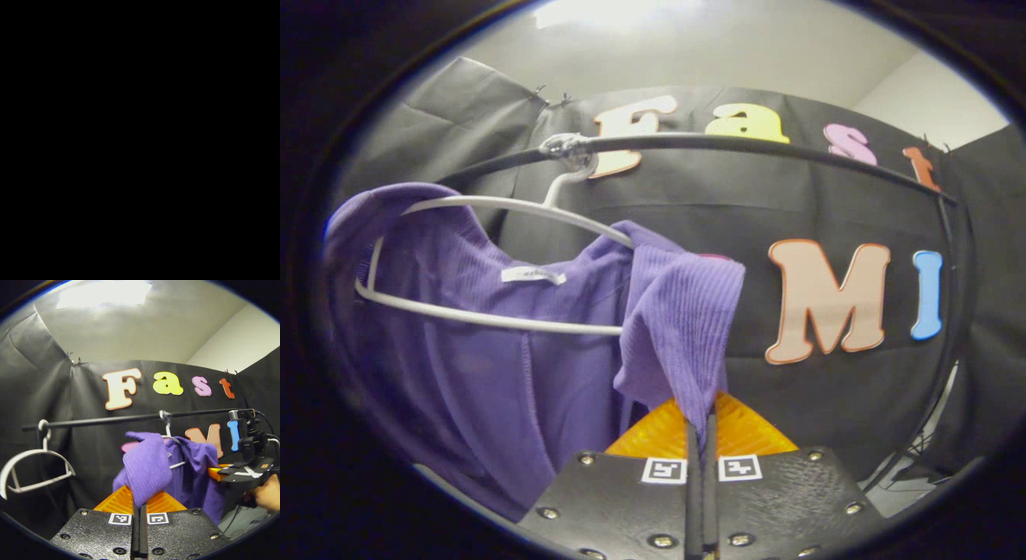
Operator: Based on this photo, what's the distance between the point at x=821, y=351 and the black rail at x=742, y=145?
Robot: Roughly 20.0 inches.
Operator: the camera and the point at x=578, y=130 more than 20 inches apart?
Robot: Yes.
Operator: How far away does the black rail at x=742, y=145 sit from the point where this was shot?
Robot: Roughly 7.2 inches.
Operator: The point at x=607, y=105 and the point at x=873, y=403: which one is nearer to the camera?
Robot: The point at x=873, y=403.
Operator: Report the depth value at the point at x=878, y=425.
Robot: Roughly 14.5 inches.
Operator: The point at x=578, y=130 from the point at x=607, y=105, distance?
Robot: Roughly 6.4 inches.
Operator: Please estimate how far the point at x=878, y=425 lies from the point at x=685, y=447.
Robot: Roughly 31.6 inches.
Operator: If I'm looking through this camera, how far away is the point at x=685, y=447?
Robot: Roughly 2.9 inches.
